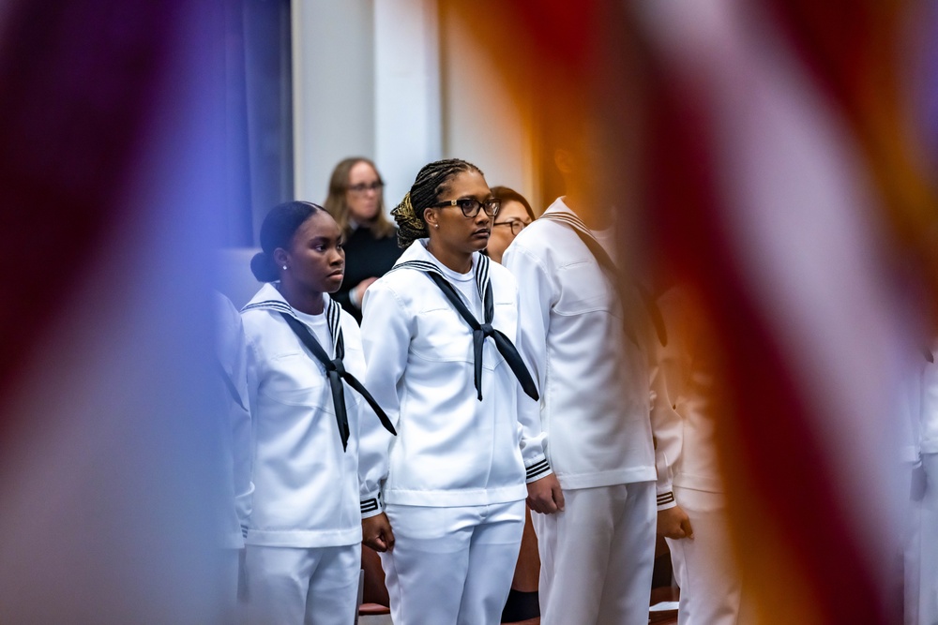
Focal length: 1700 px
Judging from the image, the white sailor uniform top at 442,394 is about 0.70 m long.
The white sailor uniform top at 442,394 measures 0.41 m across.
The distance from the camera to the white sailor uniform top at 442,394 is 4.38 m.
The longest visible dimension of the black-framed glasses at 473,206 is 0.14 m.
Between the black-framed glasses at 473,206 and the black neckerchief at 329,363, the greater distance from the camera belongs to the black neckerchief.
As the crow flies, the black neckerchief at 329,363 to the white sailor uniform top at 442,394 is 0.36 m.
